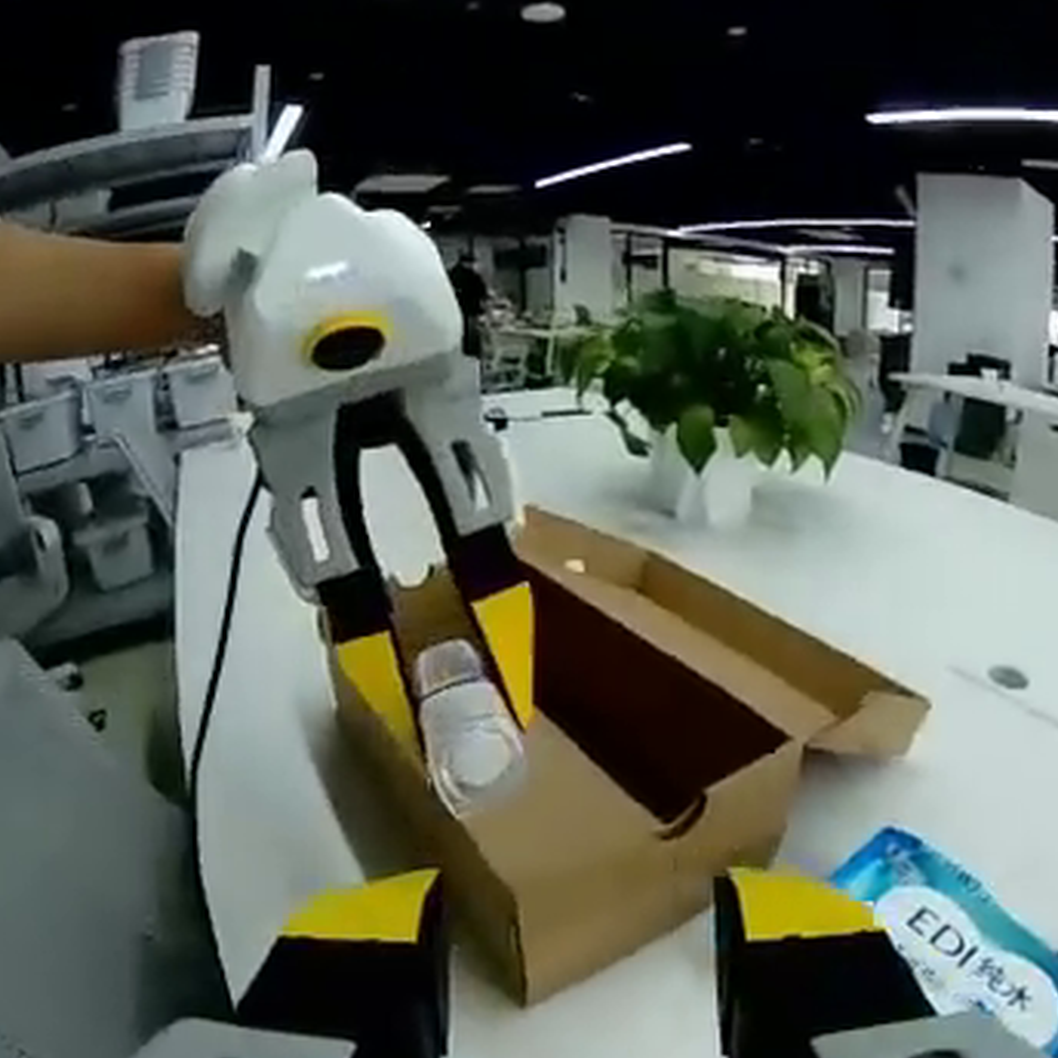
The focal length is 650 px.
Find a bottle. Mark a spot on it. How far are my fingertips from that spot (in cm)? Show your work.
Where the fingertips would meet: pixel (635, 859), depth ≈ 12.8 cm
Bottle: pixel (472, 736), depth ≈ 18.0 cm
Forward = object depth − fingertip depth = 18.0 − 12.8 = 5.2 cm
Right of the fingertips ≈ -4.2 cm
Down from the fingertips ≈ -1.5 cm
Total distance = √(forward² + right² + down²) = √(5.2² + (-4.2)² + (-1.5)²) = 6.9 cm
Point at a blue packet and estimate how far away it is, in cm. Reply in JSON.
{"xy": [979, 961], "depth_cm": 21.0}
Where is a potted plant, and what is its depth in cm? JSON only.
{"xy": [739, 389], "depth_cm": 69.7}
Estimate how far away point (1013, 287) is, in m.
3.94
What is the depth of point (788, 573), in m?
0.66
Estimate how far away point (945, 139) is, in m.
3.60
